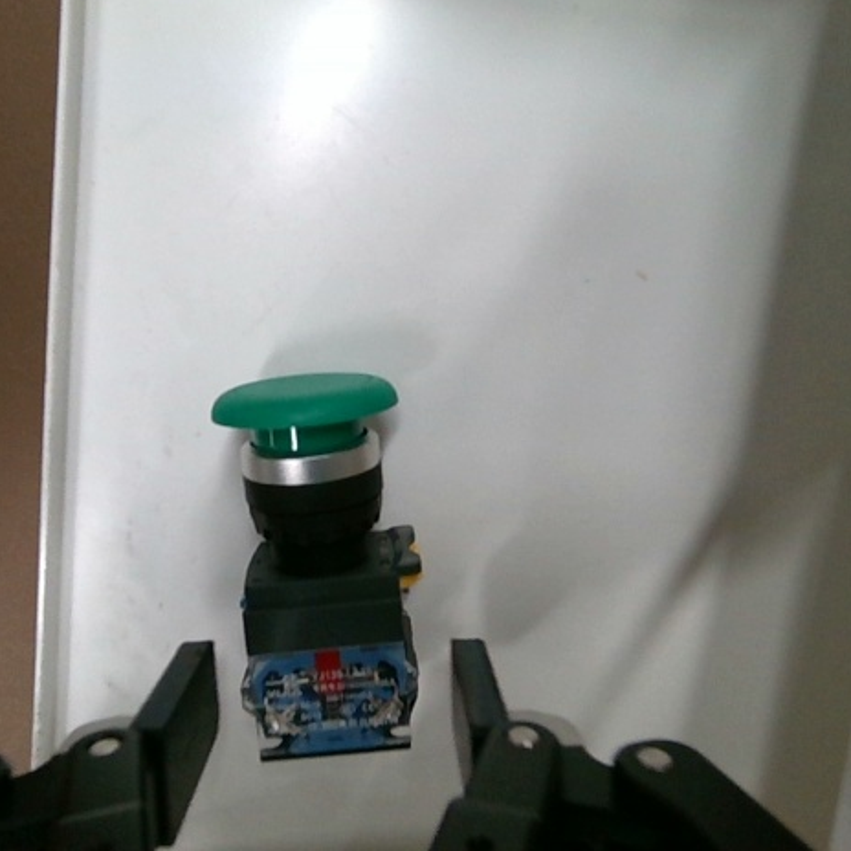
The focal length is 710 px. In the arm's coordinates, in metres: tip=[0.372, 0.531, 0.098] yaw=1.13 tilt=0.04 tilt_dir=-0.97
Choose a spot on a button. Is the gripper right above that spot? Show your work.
Button: at (316, 558)
Where the gripper would land: (334, 654)
Offset right in the image ≈ -0.005 m
Offset up in the image ≈ 0.022 m
Image right, in the arm's axes = (cos(yaw), sin(yaw)) = (cos(1.13), sin(1.13)) = (0.427, 0.904)
Image up, in the arm's axes = (-sin(yaw), cos(yaw)) = (-0.904, 0.427)
Move = offset right × image right + offset up × image up = -0.005 × (0.427, 0.904) + 0.022 × (-0.904, 0.427) = (-0.022, 0.005) m
Goal = tip + move = (0.372, 0.531) + (-0.022, 0.005) = (0.350, 0.536) m
Distance to move = √((-0.022)² + 0.005²) = 0.023 m
Lined up (within 0.02 m)? 0.023 ≥ 0.02, so no
